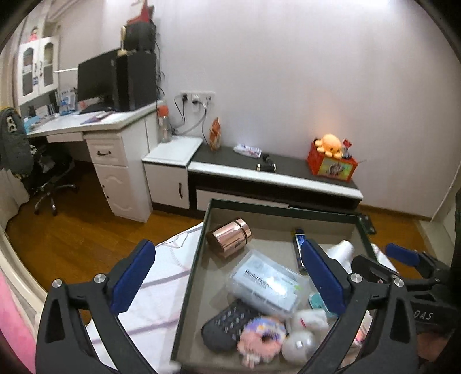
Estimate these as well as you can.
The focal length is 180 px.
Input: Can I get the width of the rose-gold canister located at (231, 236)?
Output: 41mm
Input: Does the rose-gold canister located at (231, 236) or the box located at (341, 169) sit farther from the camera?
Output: the box
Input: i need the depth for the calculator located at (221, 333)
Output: 152mm
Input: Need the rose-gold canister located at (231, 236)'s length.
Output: 63mm
